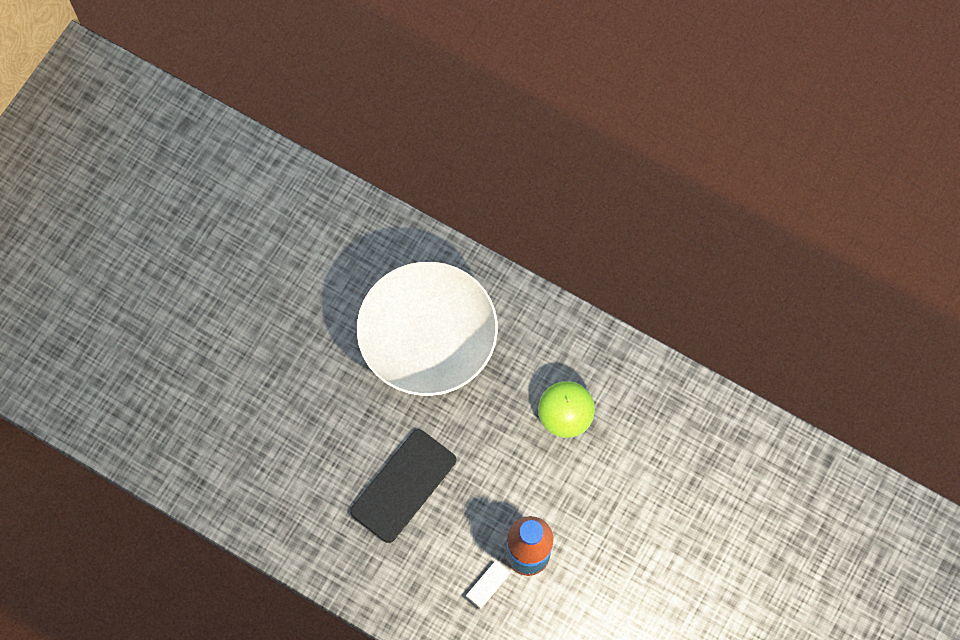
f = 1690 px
From this vantage point, how far off is the block seen at 488,584?
1. 2.28 m 2. 3.45 m

1.

So how far away from us is the phone seen at 403,486 in this picture?
1. 1.48 m 2. 0.94 m 3. 2.33 m 4. 3.69 m

3.

Give the depth of the point at 439,265 relative to the camera.
1. 2.38 m 2. 4.46 m

1.

Which one is deeper in the image, the bottle seen at 529,545 or the point at 340,97?
1. the bottle seen at 529,545 2. the point at 340,97

2.

